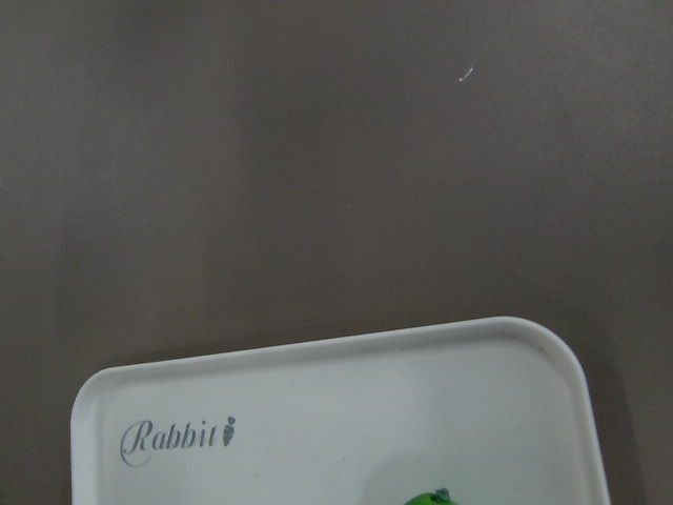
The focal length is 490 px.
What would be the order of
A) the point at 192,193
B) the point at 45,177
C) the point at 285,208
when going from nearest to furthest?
the point at 285,208
the point at 192,193
the point at 45,177

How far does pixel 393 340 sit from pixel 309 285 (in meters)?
0.061

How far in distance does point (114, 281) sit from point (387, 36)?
0.796 feet

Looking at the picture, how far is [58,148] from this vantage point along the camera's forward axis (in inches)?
14.82

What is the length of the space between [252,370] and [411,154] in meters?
0.157

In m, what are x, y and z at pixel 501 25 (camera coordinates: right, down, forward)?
(0.091, -0.125, 0.270)

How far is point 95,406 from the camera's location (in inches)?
12.64

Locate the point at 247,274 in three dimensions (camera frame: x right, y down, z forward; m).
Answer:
(-0.056, 0.014, 0.302)

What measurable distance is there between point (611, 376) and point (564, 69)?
15.6 centimetres

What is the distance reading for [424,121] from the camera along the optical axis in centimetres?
27.7

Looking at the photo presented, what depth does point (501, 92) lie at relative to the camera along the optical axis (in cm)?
26.5

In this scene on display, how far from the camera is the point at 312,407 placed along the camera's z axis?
0.272 meters

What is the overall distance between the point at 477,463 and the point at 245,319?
0.498ft

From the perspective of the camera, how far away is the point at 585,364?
231 mm

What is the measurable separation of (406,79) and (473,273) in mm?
120

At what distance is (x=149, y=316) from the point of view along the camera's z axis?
1.057ft

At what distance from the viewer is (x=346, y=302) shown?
277mm

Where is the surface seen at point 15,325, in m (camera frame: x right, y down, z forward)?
(-0.242, 0.056, 0.364)

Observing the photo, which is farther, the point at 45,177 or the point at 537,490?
the point at 45,177

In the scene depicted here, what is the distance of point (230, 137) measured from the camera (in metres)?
0.322

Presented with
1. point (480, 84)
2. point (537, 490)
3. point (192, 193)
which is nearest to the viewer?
point (537, 490)

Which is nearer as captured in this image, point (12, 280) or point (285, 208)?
point (285, 208)

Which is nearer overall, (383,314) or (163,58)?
(383,314)
